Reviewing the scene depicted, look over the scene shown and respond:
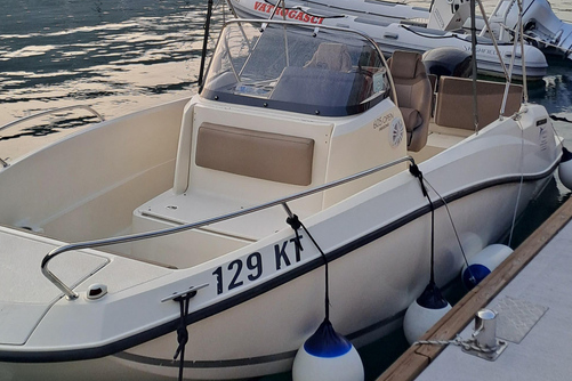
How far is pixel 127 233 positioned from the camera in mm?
5088

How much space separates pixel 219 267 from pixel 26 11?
16.4 m

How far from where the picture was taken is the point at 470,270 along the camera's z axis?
4991mm

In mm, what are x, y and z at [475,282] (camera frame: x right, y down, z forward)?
(1248, 603, 4924)

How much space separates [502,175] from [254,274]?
2.63 meters

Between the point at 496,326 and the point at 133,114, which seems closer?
the point at 496,326

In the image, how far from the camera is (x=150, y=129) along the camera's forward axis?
536 centimetres

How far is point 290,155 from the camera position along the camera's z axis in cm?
449

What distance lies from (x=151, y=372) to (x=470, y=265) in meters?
2.52

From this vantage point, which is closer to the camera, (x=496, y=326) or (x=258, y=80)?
(x=496, y=326)

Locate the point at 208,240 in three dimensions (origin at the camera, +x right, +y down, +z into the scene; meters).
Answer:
(-0.45, 0.29, 4.29)

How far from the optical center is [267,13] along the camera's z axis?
12.7m

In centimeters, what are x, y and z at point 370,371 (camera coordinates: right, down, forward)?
(51, 109, 452)

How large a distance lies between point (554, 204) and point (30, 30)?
12.2 m

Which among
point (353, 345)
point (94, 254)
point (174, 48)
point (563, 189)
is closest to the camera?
point (94, 254)

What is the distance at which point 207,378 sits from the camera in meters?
3.64

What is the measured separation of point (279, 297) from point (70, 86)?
8257mm

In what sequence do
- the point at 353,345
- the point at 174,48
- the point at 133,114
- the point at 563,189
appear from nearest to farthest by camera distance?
the point at 353,345 < the point at 133,114 < the point at 563,189 < the point at 174,48

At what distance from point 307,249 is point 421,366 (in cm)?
80

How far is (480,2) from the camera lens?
5.19 m

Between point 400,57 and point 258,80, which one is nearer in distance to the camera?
point 258,80

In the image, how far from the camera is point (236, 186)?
4743mm

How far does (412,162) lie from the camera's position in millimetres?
4429
